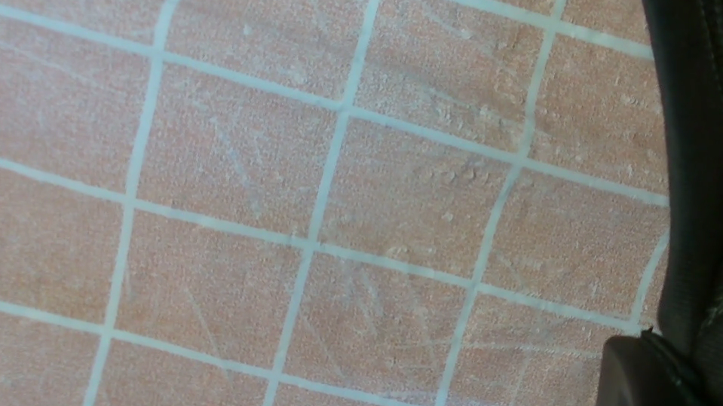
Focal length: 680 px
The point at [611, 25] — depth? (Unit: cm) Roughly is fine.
19 centimeters.

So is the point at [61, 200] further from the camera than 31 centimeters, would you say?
no

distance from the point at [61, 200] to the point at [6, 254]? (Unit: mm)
Around 22 millimeters, point to point.

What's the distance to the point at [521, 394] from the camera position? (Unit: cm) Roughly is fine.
I'd estimate 20 centimeters.

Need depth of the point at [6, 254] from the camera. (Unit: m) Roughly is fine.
0.20 meters or so.

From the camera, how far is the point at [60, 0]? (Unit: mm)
189 millimeters, roughly.

